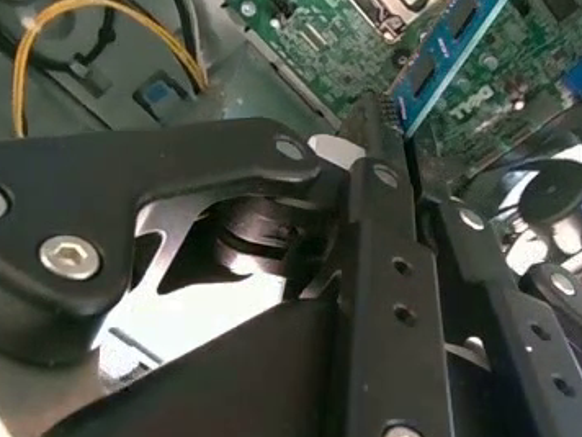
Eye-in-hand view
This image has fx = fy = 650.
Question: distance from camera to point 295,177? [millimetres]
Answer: 113

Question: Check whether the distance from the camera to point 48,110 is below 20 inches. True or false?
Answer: True.

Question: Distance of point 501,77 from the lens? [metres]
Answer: 0.350

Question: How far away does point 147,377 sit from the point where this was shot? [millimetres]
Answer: 73

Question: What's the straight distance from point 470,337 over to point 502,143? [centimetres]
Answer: 29.6

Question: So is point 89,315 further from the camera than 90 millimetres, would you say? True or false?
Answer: False.

